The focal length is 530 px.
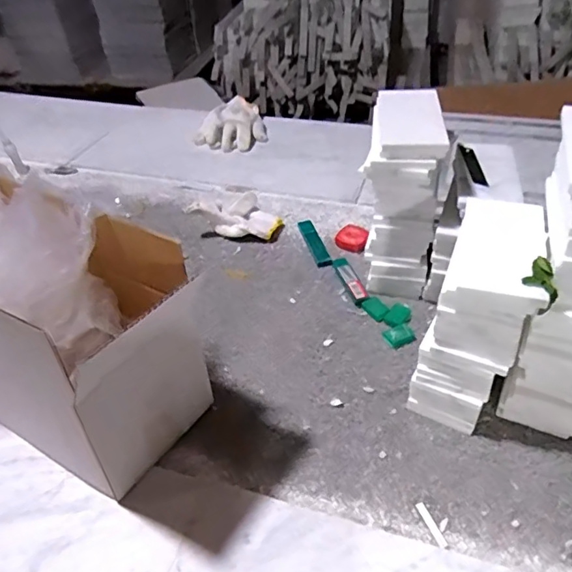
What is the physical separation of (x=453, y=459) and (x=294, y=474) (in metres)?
0.172

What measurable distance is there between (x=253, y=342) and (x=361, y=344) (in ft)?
0.476

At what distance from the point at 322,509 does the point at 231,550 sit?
0.096 metres

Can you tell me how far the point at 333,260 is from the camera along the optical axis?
825 millimetres

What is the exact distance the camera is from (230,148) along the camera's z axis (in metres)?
1.159

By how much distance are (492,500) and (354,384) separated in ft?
0.643

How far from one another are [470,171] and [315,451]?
39.7 cm

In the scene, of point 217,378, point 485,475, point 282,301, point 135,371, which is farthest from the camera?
point 282,301

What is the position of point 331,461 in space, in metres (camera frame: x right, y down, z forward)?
(0.049, 0.188, 0.567)

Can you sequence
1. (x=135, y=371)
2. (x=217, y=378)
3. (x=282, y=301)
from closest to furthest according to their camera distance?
(x=135, y=371) → (x=217, y=378) → (x=282, y=301)

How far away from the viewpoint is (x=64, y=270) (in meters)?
0.515

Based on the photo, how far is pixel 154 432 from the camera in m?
0.556

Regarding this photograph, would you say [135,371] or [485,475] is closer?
[135,371]

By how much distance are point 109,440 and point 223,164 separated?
72.4cm

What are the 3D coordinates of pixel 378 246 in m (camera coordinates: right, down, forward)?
(0.128, -0.054, 0.725)

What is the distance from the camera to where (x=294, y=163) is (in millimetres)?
1076

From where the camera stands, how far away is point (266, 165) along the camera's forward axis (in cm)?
107.1

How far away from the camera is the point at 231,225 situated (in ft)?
2.919

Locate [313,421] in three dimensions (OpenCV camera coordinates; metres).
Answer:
(0.032, 0.157, 0.611)

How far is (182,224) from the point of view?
3.157 ft

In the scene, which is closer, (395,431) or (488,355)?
(488,355)

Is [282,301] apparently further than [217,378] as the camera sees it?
Yes

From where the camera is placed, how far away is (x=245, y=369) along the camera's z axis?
676 mm
